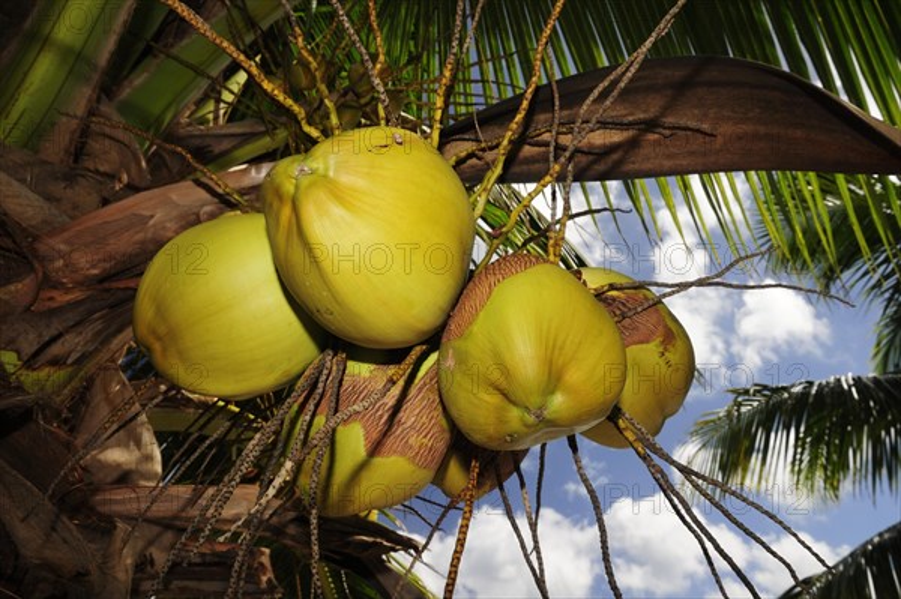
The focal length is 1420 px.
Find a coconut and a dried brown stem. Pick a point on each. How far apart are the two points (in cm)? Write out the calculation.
Coconut: at (371, 234), depth ≈ 134.3 cm
Dried brown stem: at (714, 484), depth ≈ 141.8 cm
Difference in the image plane ≈ 41.7 cm
Depth difference = 141.8 - 134.3 = 7.5 cm
Total distance = √(difference in the image plane² + depth difference²) = √(41.7² + 7.5²) = 42.4 cm
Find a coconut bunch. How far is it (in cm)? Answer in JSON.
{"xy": [395, 297], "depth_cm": 136.3}
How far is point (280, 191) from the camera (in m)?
1.398
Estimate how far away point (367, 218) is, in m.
1.339
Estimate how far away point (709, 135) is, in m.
1.645
